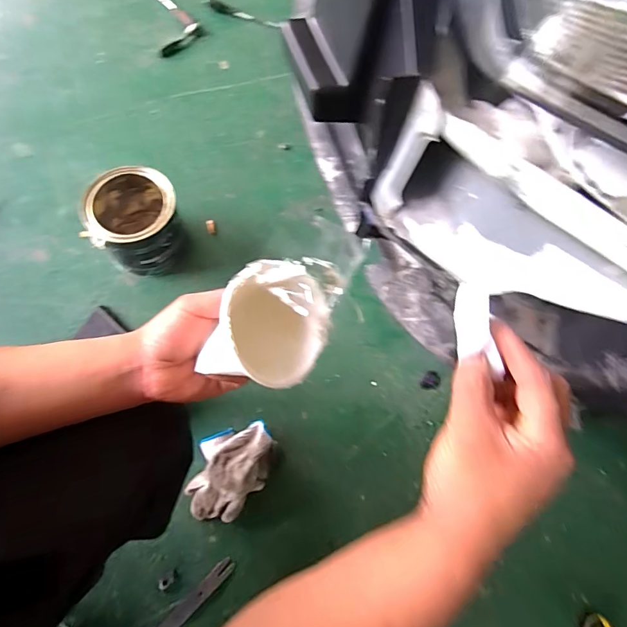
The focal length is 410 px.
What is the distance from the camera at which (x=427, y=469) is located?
301mm

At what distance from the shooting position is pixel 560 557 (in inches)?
29.61

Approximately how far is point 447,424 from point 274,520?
0.52 meters

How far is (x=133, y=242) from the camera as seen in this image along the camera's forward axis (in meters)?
0.70

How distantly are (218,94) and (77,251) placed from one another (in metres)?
0.54

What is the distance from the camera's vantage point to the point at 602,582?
2.433 feet

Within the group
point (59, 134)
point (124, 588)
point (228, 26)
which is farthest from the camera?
point (228, 26)

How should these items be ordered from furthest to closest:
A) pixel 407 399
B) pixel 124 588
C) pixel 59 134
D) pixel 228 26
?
pixel 228 26, pixel 59 134, pixel 407 399, pixel 124 588

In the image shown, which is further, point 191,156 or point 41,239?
point 191,156

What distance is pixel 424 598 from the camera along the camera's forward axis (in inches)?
10.65

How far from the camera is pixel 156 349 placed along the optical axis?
357mm

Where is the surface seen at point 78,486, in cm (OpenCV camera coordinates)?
(-20.4, 14.8, 35.9)

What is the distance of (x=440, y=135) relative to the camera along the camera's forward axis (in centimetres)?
32.0

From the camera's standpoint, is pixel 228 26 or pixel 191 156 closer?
pixel 191 156

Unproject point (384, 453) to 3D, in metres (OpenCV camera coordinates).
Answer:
(0.124, 0.248, 0.769)

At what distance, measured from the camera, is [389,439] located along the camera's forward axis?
776 millimetres

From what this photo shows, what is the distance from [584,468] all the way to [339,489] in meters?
0.46

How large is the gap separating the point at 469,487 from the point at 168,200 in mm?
666

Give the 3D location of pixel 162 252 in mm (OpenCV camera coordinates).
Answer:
(-289, -119, 770)

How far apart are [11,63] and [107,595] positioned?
1.20m

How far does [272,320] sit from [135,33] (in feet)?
3.62

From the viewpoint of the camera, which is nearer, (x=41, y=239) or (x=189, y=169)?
(x=41, y=239)

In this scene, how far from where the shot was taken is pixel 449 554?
0.908 ft
